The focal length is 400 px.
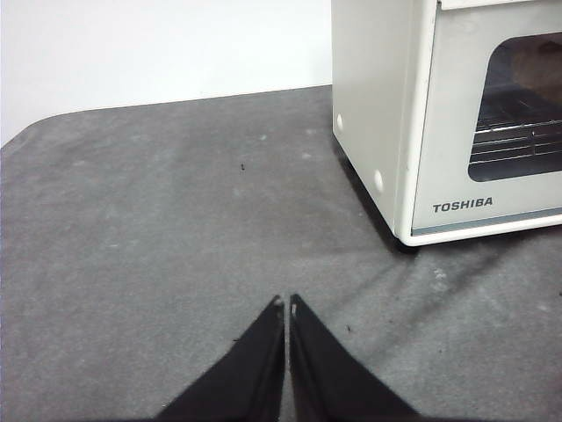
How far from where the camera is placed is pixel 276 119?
22.92 inches

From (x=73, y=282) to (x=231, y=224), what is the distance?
135mm

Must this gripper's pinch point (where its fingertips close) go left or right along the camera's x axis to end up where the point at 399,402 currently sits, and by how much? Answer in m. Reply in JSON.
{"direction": "right", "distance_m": 0.019}

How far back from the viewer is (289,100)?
2.116 ft

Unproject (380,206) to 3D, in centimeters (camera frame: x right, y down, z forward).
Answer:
(7.2, -0.4, 30.9)

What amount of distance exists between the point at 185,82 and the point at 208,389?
26.22 inches

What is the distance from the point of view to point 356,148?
35.9 centimetres

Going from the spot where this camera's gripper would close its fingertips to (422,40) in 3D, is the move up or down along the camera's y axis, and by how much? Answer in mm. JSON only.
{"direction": "up", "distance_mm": 114}

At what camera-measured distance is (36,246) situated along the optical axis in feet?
1.187

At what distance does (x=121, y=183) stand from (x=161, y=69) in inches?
11.28

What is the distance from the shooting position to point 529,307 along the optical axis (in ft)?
0.851

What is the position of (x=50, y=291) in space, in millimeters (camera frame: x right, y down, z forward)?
(-184, 62, 311)

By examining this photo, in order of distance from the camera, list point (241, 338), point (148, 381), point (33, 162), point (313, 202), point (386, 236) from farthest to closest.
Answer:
point (33, 162) → point (313, 202) → point (386, 236) → point (148, 381) → point (241, 338)

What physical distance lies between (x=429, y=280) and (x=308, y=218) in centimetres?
12.2

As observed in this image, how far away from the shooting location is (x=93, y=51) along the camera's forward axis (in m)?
0.632

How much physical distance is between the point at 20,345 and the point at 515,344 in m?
0.316

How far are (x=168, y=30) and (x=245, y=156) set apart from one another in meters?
0.287

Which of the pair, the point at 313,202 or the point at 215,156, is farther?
the point at 215,156

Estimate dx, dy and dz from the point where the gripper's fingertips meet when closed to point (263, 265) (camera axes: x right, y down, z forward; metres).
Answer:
(-0.019, 0.016, 0.183)

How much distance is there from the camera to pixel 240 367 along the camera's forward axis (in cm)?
7.9

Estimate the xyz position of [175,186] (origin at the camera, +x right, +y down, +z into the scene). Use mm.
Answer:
(-123, -27, 436)

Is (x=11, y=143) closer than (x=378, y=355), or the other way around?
(x=378, y=355)

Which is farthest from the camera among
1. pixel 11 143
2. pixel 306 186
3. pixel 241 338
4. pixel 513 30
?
pixel 11 143

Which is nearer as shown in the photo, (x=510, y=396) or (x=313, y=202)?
(x=510, y=396)

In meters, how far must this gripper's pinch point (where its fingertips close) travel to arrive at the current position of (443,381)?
0.141

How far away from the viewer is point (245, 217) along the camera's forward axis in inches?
14.78

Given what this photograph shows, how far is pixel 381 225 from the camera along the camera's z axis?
1.137 ft
